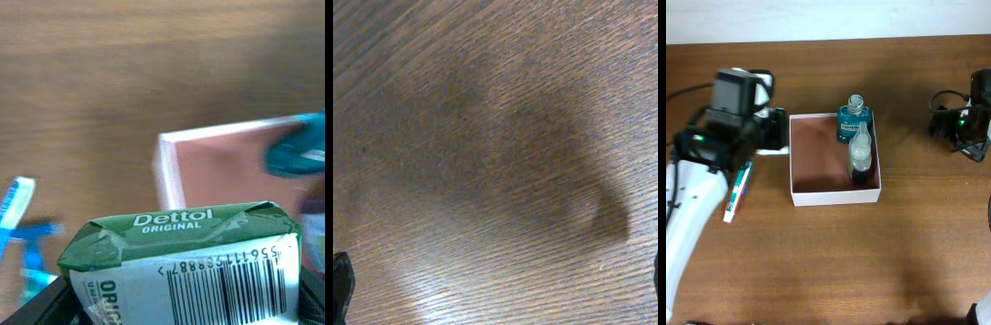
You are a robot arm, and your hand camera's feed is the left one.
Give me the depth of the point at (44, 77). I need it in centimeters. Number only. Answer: 33.7
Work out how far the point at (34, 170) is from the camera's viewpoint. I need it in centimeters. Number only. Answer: 31.5
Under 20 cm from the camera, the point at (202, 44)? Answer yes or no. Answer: no
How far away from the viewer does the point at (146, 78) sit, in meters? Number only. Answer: 0.345
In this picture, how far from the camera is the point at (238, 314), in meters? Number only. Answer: 0.069
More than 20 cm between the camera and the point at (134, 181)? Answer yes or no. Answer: yes
